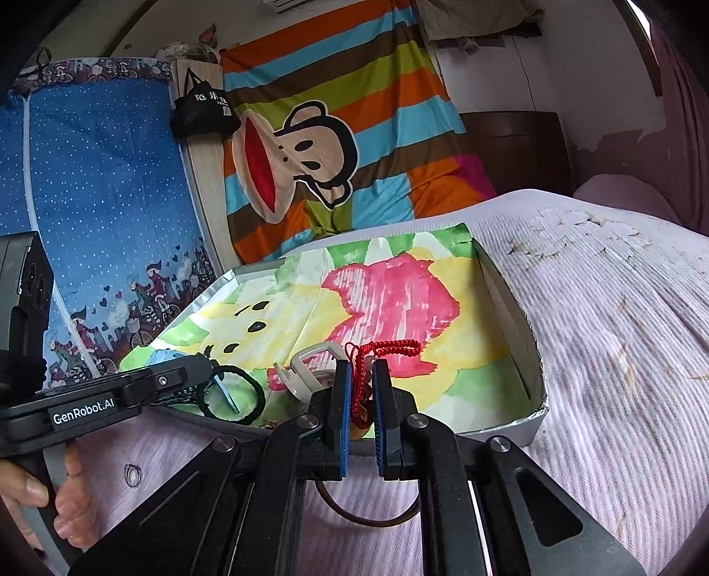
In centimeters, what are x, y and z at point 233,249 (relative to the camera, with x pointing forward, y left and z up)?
(132.2, 65.1, 26.3)

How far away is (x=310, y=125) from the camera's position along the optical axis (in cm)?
125.2

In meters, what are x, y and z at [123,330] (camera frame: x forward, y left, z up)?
(0.650, 0.767, -0.105)

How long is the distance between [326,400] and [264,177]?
4.493 feet

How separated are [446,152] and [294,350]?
1.26 m

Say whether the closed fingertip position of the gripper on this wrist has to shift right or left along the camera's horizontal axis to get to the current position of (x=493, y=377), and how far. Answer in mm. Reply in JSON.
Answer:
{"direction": "right", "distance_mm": 89}

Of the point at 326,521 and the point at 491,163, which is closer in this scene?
the point at 326,521

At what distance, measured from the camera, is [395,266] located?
0.998 ft

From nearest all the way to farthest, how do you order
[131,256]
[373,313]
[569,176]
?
[373,313] → [131,256] → [569,176]

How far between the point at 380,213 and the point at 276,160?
619mm

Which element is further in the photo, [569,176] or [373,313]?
[569,176]

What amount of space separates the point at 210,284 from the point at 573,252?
4.199 ft

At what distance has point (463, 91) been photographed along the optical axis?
1.10 metres

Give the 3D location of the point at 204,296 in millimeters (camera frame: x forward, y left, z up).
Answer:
(329, 207, 4)

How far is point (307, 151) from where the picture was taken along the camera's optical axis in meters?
1.27

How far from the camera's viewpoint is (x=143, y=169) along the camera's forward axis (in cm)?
72.1

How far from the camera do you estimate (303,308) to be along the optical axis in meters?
0.30

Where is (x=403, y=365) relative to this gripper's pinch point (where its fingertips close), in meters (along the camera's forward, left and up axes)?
(0.064, -0.033, -0.012)

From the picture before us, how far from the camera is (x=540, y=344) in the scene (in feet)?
0.52

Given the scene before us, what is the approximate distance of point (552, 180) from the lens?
111.8 centimetres

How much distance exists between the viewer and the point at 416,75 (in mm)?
1044

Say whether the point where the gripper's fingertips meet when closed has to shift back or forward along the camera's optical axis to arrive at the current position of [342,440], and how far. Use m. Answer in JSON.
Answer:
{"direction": "back", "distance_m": 0.058}

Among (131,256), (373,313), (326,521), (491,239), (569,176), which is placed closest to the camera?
(326,521)

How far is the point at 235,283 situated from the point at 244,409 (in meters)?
0.25

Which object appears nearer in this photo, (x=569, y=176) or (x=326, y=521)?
(x=326, y=521)

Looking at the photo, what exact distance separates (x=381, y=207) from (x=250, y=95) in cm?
107.3

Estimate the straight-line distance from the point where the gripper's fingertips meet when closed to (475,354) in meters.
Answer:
0.10
